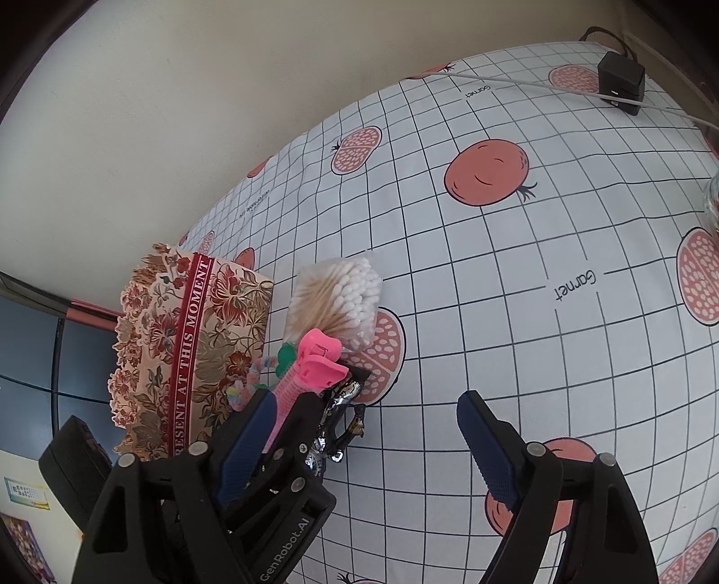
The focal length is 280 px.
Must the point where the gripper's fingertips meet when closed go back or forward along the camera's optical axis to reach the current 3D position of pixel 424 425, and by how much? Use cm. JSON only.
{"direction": "forward", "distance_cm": 2.9}

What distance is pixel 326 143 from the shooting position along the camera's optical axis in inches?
11.44

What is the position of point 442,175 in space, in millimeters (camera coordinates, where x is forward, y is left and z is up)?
(191, -61, 111)

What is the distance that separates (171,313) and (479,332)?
0.222 m

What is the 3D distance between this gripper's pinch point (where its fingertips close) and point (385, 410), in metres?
0.053

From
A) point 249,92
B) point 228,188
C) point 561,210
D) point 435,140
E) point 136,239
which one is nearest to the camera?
point 561,210

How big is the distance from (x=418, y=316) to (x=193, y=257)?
0.186 metres

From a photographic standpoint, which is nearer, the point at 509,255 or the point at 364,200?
the point at 509,255

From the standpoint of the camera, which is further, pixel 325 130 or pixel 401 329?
pixel 325 130

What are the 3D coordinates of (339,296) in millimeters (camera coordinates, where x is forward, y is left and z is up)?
(177, 16, 13)

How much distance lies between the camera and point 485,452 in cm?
7.1

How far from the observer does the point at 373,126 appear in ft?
0.826

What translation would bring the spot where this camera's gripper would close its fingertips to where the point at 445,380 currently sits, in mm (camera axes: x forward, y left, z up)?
(29, -47, -1)

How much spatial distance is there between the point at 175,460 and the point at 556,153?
0.889ft

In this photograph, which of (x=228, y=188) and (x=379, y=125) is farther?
(x=228, y=188)

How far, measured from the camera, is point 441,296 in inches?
6.75

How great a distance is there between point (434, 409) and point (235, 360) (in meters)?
0.174

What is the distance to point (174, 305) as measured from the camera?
183mm

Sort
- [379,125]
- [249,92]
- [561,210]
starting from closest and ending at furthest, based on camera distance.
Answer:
[561,210], [379,125], [249,92]

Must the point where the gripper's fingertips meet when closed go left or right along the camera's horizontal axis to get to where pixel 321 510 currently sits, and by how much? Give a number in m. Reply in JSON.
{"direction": "left", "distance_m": 0.019}

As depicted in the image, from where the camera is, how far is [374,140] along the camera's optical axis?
24.4 centimetres

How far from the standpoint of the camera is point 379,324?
0.192 meters

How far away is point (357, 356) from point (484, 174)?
0.165 meters

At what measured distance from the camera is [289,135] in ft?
1.274

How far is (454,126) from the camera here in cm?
19.4

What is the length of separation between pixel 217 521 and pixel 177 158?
1.954 feet

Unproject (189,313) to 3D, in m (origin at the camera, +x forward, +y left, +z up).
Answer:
(0.193, 0.143, 0.003)
